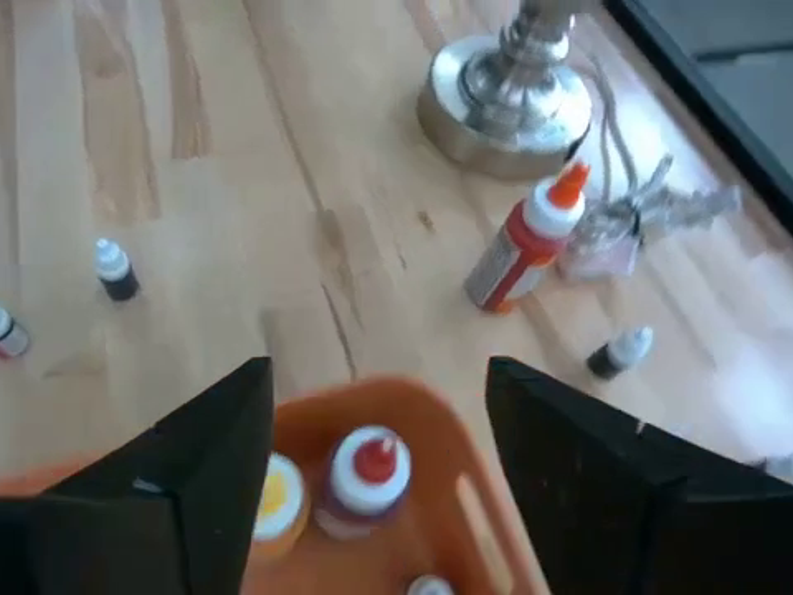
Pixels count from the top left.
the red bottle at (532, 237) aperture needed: 3 centimeters
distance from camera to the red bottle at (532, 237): 28 centimeters
